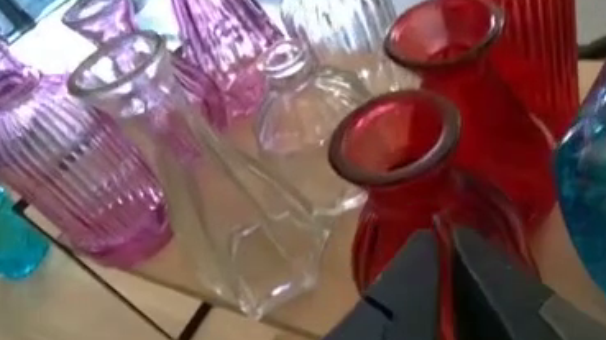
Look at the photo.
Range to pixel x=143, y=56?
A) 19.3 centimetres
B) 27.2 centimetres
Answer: A) 19.3 centimetres
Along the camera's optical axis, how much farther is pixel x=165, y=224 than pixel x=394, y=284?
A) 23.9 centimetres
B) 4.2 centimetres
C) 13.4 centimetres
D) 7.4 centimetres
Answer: A) 23.9 centimetres
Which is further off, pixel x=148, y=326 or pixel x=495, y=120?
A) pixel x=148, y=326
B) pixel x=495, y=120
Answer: A) pixel x=148, y=326
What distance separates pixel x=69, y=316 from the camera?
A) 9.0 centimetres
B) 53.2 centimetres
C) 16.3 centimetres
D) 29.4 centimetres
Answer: B) 53.2 centimetres
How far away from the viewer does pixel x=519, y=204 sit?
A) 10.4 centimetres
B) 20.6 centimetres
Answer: B) 20.6 centimetres
